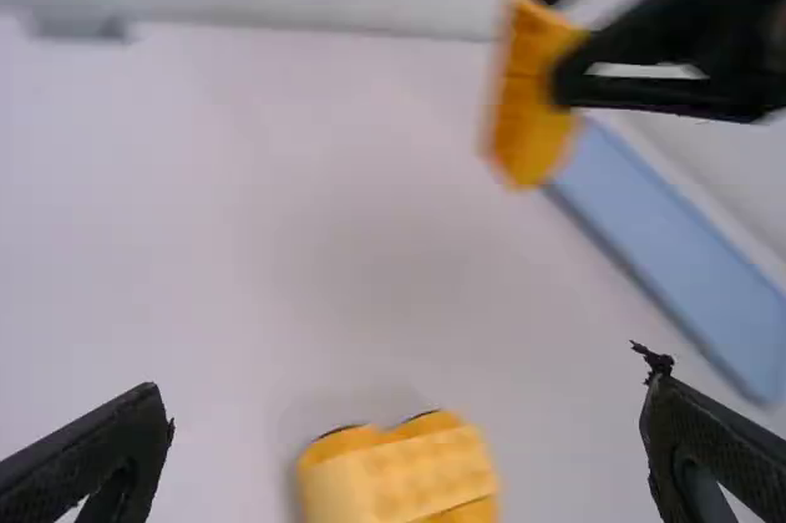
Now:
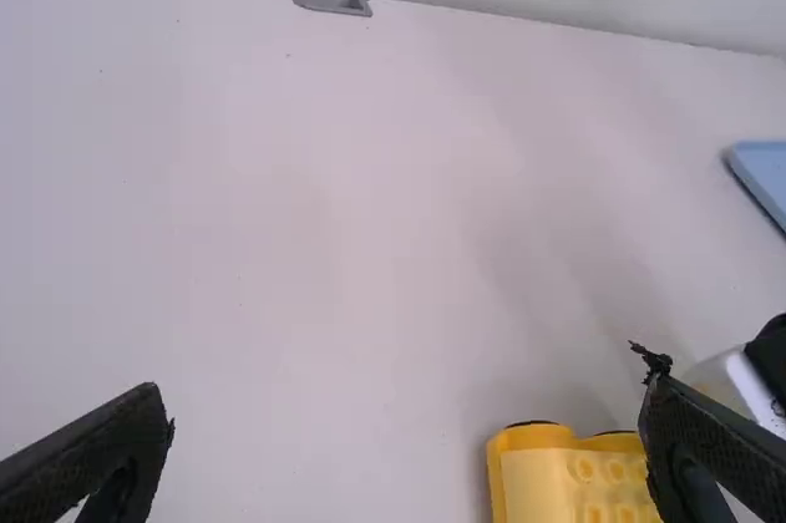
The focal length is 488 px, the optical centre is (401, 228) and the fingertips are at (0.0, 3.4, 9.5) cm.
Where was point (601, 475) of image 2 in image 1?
[403, 462]
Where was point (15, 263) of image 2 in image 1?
out of view
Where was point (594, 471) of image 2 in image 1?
[398, 460]
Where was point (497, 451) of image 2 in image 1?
[308, 465]
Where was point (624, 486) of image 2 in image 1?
[427, 466]
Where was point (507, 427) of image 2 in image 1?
[317, 439]
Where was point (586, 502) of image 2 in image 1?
[391, 492]
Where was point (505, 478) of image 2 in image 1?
[316, 489]
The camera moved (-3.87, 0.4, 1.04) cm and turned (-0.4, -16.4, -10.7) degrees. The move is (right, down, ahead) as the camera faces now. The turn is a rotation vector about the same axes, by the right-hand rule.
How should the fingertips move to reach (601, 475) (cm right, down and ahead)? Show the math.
Same point in image 1: (403, 462)
Lens distortion: small
Corrected for the turn = (403, 462) rotated by (0.4, 16.4, 10.7) degrees = (500, 474)
Shift in x = 500 - 601 = -101 px
Pixels from centre = 500 - 401 = 99 px
Depth = (focal length * move right - pixels from centre * move ahead) / shift = (488 * (-3.87) - 99 * 1.04) / (-101) = (-1888.56 - 102.96) / (-101) = -1991.52 / (-101) = 19.7 cm
Right of the camera = (x - centre x) * depth / focal length = (601 - 401) * 19.7 / 488 = 8.1 cm
Down from the camera = (y - centre y) * depth / focal length = (475 - 228) * 19.7 / 488 = 10.0 cm
Offset = (right, down, depth) - fingertips = (8.1, 10.0, 19.7) - (0.0, 3.4, 9.5) = (8.1, 6.6, 10.2) cm
Between the fingers? no
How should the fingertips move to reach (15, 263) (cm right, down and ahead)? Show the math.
Same point in image 1: out of view, so can't triangulate
Depth by eye ≈ 19.6 cm
Right of the camera ≈ -15.7 cm
Down from the camera ≈ 1.4 cm
Offset = (right, down, depth) - fingertips = (-15.7, 1.4, 19.6) - (0.0, 3.4, 9.5) = (-15.7, -2.0, 10.1) cm
Between the fingers? no
